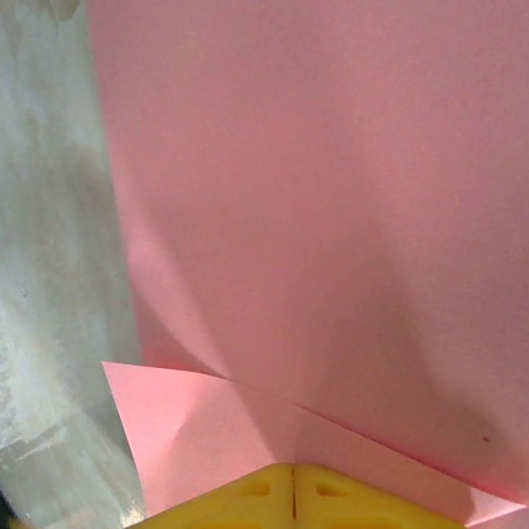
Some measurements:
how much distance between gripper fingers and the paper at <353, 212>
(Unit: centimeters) 5.4 centimeters
